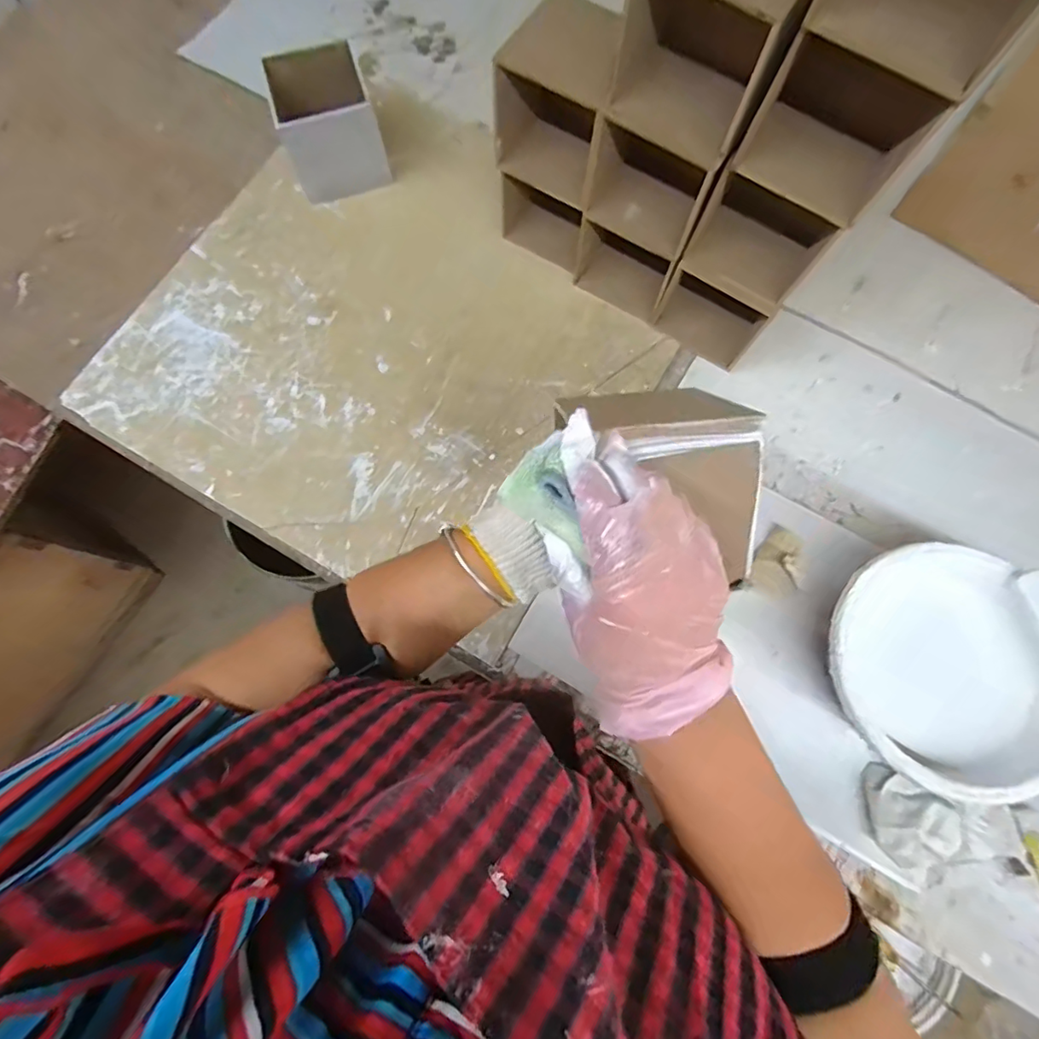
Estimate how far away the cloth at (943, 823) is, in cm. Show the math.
Opposite edges: (864, 811), (1030, 862)
Actual size ≈ 16.4 cm
Apparent size = √((1030 - 864)² + (862 - 811)²) = 174 px
Focal length ≈ 550 px
Distance from the camera = focal length × actual size / apparent size = 550 × 16.4 / 174 = 51.8 cm
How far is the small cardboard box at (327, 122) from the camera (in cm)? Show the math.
Opposite edges: (303, 48), (345, 197)
Actual size ≈ 19.1 cm
Apparent size = √((345 - 303)² + (197 - 48)²) = 155 px
Distance from the camera = focal length × actual size / apparent size = 550 × 19.1 / 155 = 67.8 cm
